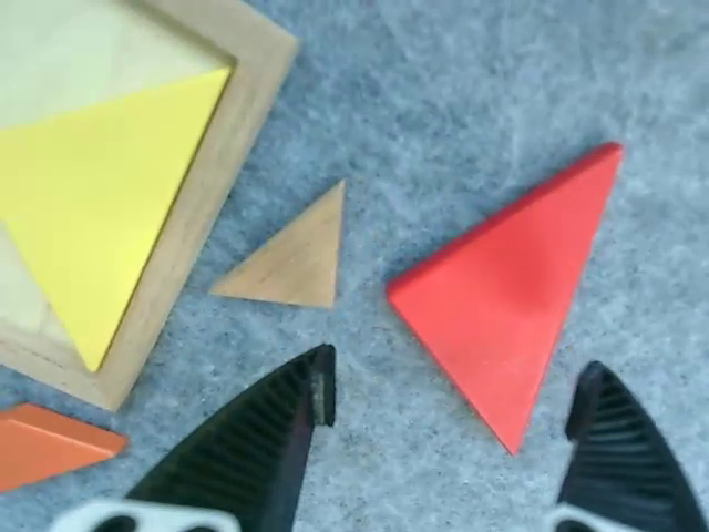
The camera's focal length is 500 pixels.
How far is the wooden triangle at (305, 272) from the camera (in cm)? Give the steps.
Actual size ≈ 2.6 cm
Edges: (274, 234), (332, 304)
Apparent size = √((332 − 274)² + (304 − 234)²) = 91 px
Depth = focal length × actual size / apparent size = 500 × 2.6 / 91 = 14.3 cm
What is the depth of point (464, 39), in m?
0.114
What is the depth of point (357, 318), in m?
0.143
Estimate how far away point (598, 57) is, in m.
0.115
